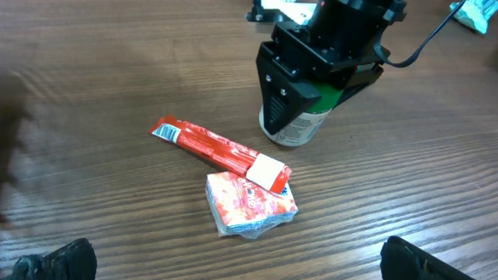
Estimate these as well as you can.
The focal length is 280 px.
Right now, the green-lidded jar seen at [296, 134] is 21.2 cm from the gripper tips.
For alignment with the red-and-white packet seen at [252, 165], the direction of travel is right.
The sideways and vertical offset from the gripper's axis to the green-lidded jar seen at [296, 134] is 6.0 cm to the right and 3.6 cm down.
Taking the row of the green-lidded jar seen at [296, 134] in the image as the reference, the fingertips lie below it.
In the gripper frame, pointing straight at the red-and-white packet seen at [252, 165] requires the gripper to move down.
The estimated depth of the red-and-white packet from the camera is 25.1 cm.
